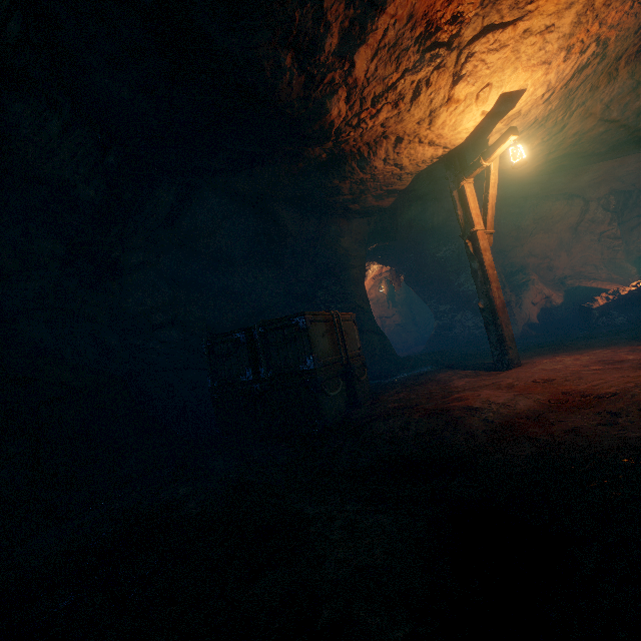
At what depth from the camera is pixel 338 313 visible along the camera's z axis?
220 inches

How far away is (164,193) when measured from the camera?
21.2ft

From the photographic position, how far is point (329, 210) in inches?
349

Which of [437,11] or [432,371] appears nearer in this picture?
[437,11]

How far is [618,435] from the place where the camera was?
249 cm

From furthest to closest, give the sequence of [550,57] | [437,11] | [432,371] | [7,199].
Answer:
[432,371], [550,57], [7,199], [437,11]

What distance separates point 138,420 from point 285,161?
5.56m

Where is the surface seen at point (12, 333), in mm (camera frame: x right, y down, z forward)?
(-4553, 185, 4738)

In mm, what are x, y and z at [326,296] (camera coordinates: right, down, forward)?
(177, -754, 10273)

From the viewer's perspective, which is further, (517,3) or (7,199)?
(7,199)

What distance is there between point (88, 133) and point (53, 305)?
2.77m

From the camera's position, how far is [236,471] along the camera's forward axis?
11.5 feet

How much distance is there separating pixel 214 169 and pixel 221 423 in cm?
502

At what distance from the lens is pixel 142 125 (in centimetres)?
501

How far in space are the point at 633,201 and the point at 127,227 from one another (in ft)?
58.9

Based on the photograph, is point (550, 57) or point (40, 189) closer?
point (40, 189)

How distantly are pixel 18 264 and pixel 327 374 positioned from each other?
4.90m

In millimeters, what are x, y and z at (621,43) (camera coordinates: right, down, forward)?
(5246, -4827, 5586)

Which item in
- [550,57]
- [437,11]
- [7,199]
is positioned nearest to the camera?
[437,11]

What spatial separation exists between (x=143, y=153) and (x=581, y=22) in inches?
283

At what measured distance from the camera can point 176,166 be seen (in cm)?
616

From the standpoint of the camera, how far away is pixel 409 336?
20.8 m

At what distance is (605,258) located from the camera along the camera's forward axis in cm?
1407
